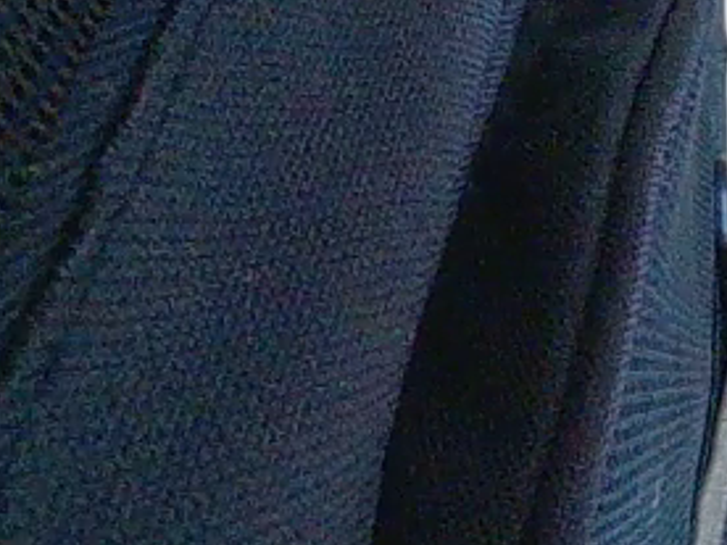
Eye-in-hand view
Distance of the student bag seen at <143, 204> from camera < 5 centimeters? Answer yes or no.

No.

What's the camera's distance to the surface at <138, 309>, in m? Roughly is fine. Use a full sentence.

From the viewpoint of this photo, the surface at <138, 309> is 0.08 meters away.

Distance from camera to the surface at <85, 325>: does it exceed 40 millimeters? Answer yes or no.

Yes.

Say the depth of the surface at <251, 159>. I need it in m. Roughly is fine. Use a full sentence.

From where the picture was taken, the surface at <251, 159> is about 0.09 meters away.

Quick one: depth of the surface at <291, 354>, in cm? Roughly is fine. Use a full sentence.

The surface at <291, 354> sits 9 centimeters from the camera.

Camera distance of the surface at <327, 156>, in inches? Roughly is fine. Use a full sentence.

The surface at <327, 156> lies at roughly 4 inches from the camera.

